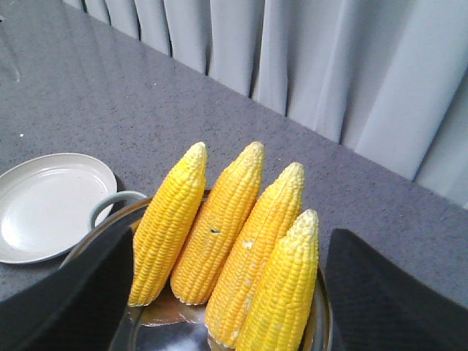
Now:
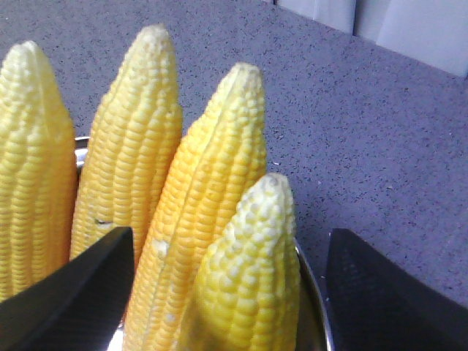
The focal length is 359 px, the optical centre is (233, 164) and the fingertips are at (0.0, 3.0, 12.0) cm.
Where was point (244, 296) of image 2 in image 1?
[297, 257]
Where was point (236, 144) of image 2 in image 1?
[291, 197]
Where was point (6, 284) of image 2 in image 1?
[151, 264]
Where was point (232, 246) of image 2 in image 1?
[292, 237]
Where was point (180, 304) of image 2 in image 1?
[254, 275]
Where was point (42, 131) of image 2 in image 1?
[198, 182]
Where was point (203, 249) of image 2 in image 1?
[270, 245]
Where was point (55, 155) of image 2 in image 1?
[199, 194]
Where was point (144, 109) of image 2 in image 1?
[248, 177]
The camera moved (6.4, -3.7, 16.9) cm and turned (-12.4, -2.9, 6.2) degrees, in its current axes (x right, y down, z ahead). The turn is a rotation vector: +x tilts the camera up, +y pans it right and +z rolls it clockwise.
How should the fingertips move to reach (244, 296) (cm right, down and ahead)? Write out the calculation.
In image 1: (297, 257)
Lens distortion: small
Without the rotation = (297, 257) rotated by (12.4, 2.9, -6.2) degrees = (319, 170)
Disparity in y = 170 - 296 = -126 px
Pixels from centre = 170 - 164 = 6 px
Depth = (focal length × move down - pixels from centre × move ahead) / disparity = (359 × (-3.7) - 6 × 16.9) / (-126) = (-1328.3 - 101.4) / (-126) = -1429.7 / (-126) = 11.3 cm
Right of the camera = (x - centre x) × depth / focal length = (244 - 233) × 11.3 / 359 = 0.3 cm
Down from the camera = (y - centre y) × depth / focal length = (296 - 164) × 11.3 / 359 = 4.2 cm
From the fingertips = (right, down, depth) - fingertips = (0.3, 4.2, 11.3) - (0.0, 3.0, 12.0) = (0.3, 1.2, -0.7) cm
Would closing now pinch that exact spot? yes
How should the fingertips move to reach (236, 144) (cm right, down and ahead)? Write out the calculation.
In image 1: (291, 197)
Lens distortion: small
Without the rotation = (291, 197) rotated by (12.4, 2.9, -6.2) degrees = (309, 111)
Disparity in x = 309 - 236 = 73 px
Pixels from centre = 309 - 233 = 76 px
Depth = (focal length × move right - pixels from centre × move ahead) / disparity = (359 × 6.4 - 76 × 16.9) / 73 = (2297.6 - 1284.4) / 73 = 1013.2 / 73 = 13.9 cm
Right of the camera = (x - centre x) × depth / focal length = (236 - 233) × 13.9 / 359 = 0.1 cm
Down from the camera = (y - centre y) × depth / focal length = (144 - 164) × 13.9 / 359 = -0.8 cm
From the fingertips = (right, down, depth) - fingertips = (0.1, -0.8, 13.9) - (0.0, 3.0, 12.0) = (0.1, -3.8, 1.9) cm
Would closing now pinch that exact spot? no
